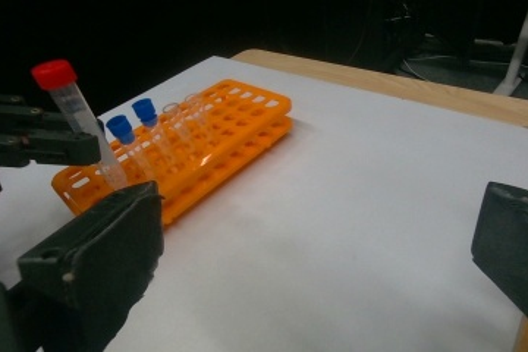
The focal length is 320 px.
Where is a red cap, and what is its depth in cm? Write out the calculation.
Location: (55, 75)
Endpoints: (49, 62), (58, 87)
Apparent size = √((58 - 49)² + (87 - 62)²) = 27 px
Actual size ≈ 1.6 cm
Depth = focal length × actual size / apparent size = 320 × 1.6 / 27 = 19.0 cm
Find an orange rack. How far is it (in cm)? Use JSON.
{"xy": [247, 110], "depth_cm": 36.5}
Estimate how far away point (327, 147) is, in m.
0.369
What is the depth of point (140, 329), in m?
0.238
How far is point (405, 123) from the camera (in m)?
0.379
